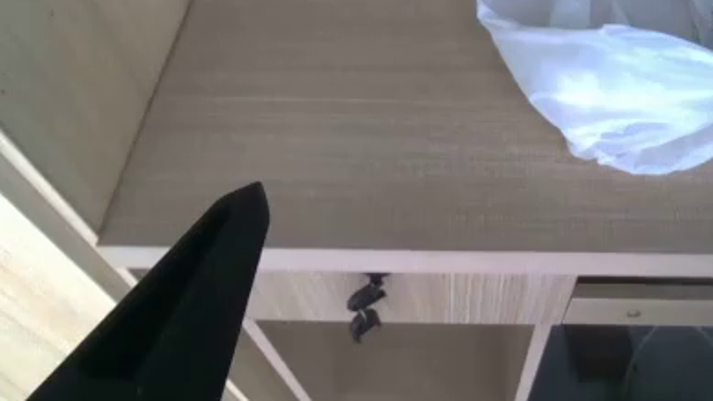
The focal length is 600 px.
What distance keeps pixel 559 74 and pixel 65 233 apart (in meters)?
0.326

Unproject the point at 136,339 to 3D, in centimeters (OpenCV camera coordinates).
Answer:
(-3.1, 2.0, 9.1)

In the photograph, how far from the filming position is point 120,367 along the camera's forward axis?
0.087 m

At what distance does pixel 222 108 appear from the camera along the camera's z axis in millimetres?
483

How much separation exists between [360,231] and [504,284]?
12.3cm

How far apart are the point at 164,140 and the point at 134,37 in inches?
3.03

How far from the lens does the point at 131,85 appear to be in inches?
18.45

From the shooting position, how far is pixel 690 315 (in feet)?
1.552

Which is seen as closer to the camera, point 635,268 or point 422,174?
point 635,268

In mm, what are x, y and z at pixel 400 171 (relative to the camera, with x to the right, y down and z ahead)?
(31, -19, 429)

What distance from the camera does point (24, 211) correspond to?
375mm

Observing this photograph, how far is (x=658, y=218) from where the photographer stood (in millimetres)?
382

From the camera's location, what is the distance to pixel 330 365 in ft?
3.021

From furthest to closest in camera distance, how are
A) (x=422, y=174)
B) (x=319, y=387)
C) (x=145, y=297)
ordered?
(x=319, y=387), (x=422, y=174), (x=145, y=297)

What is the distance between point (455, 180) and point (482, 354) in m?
0.613

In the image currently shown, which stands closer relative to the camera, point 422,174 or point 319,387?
point 422,174

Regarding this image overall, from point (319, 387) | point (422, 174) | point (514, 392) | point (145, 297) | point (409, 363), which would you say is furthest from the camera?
point (409, 363)

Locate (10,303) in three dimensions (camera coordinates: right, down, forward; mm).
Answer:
(-248, 75, 477)

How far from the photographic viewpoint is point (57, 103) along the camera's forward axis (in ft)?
1.280

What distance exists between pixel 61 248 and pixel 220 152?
0.118m

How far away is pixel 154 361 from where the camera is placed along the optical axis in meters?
0.089

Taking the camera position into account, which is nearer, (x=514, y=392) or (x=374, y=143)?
(x=374, y=143)

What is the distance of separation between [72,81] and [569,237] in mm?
323
